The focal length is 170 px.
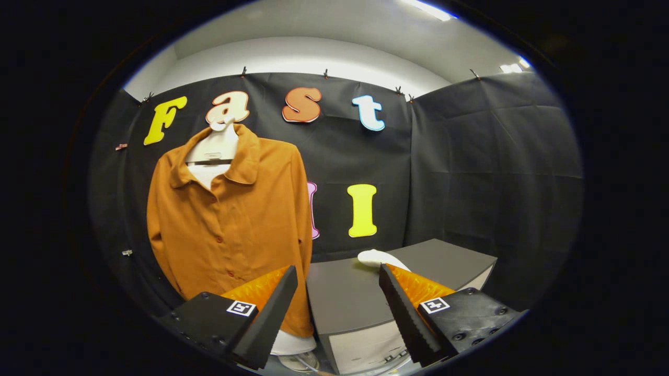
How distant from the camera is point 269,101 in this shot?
0.70m

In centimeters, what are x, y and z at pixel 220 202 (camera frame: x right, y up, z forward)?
(-23.8, -1.7, 28.7)

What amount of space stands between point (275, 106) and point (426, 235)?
1.22 m

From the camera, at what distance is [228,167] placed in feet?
1.00

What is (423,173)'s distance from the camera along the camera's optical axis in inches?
38.66

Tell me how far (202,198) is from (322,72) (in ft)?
3.49

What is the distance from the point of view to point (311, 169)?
81.0 centimetres

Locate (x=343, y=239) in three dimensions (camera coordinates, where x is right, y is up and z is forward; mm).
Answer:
(28, -272, 887)

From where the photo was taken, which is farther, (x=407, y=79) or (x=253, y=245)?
(x=407, y=79)

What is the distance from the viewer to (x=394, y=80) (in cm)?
102.3

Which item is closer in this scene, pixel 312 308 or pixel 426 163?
pixel 312 308

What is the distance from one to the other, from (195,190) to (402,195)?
1032 millimetres

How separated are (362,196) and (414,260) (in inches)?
20.88

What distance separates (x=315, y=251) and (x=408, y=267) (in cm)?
54.1

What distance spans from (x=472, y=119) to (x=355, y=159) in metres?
0.76

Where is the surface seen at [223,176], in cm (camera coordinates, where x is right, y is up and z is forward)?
(-23.1, 4.4, 28.9)

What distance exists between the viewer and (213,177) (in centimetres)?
28.5

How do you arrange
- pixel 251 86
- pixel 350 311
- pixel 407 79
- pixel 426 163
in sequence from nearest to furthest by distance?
1. pixel 350 311
2. pixel 251 86
3. pixel 426 163
4. pixel 407 79

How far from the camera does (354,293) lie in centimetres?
31.1

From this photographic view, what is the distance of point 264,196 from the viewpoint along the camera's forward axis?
0.33 m

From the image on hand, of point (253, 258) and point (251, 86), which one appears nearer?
point (253, 258)

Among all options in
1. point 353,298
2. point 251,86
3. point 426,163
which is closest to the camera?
point 353,298

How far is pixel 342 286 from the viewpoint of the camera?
0.34 metres
